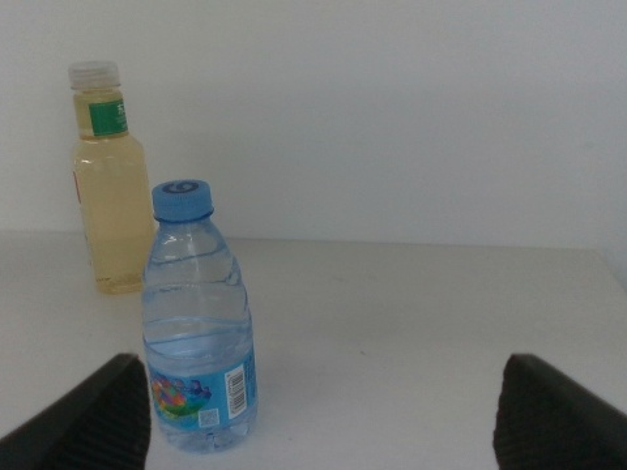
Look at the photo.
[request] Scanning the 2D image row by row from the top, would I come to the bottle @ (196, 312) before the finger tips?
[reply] Yes.
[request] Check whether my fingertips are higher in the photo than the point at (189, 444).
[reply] Yes.
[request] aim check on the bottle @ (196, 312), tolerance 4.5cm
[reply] No.
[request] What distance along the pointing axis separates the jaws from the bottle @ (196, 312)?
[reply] 18.7cm.
